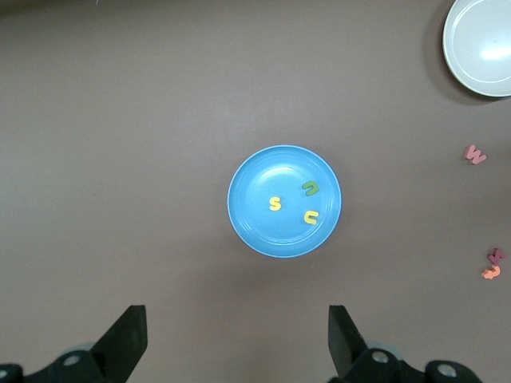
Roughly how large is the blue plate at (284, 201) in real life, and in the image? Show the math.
True size ~ 19.7 cm
Opposite edges: (227, 201), (341, 201)
Size in the image = 341 - 227 = 114 px
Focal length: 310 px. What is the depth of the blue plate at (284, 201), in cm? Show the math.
Distance = focal length * true size / size in the image = 310 * 19.7 / 114 = 53.6 cm
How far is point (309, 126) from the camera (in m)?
0.55
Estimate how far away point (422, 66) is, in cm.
53.3
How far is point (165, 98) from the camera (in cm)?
54.3
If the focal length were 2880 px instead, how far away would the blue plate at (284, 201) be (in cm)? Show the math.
Distance = focal length * true size / size in the image = 2880 * 19.7 / 114 = 497.7 cm
